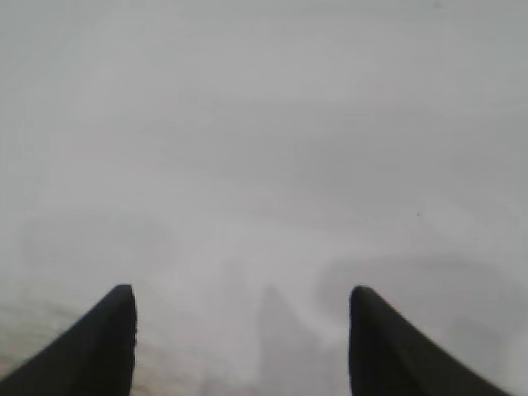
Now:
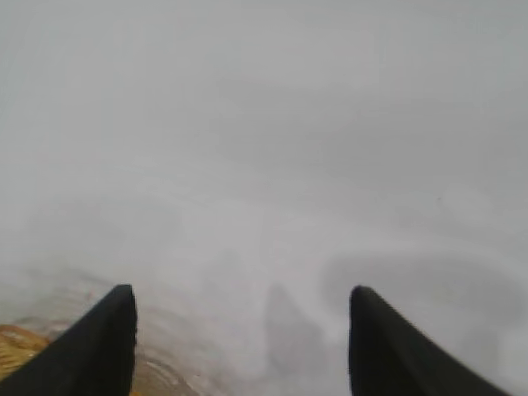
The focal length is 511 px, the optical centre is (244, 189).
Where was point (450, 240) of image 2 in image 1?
[435, 252]
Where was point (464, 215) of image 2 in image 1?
[448, 225]
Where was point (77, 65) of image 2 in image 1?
[43, 89]
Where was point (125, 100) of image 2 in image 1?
[93, 123]
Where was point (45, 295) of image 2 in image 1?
[14, 333]
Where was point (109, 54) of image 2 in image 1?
[75, 76]
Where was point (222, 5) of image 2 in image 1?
[189, 20]
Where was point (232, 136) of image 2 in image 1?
[205, 154]
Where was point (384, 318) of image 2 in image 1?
on the gripper
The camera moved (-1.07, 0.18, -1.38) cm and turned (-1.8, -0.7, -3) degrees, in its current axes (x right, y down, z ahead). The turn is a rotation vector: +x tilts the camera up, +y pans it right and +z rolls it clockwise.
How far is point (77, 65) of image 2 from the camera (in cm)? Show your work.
Match in image 1: (43, 89)
Lens distortion: small
With the camera's turn undone = (43, 89) rotated by (1.8, 0.7, 3) degrees = (55, 62)
Shift in x = 55 - 77 = -22 px
Pixels from centre = 55 - 244 = -189 px
Depth = (focal length * move right - pixels from centre * move ahead) / shift = (511 * (-1.07) - (-189) * (-1.38)) / (-22) = (-546.77 - 260.82) / (-22) = -807.59 / (-22) = 36.7 cm
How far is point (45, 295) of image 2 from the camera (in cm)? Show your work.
Match in image 1: (14, 333)
Lens distortion: small
With the camera's turn undone = (14, 333) rotated by (1.8, 0.7, 3) degrees = (17, 303)
Shift in x = 17 - 45 = -28 px
Pixels from centre = 17 - 244 = -227 px
Depth = (focal length * move right - pixels from centre * move ahead) / shift = (511 * (-1.07) - (-227) * (-1.38)) / (-28) = (-546.77 - 313.26) / (-28) = -860.03 / (-28) = 30.7 cm
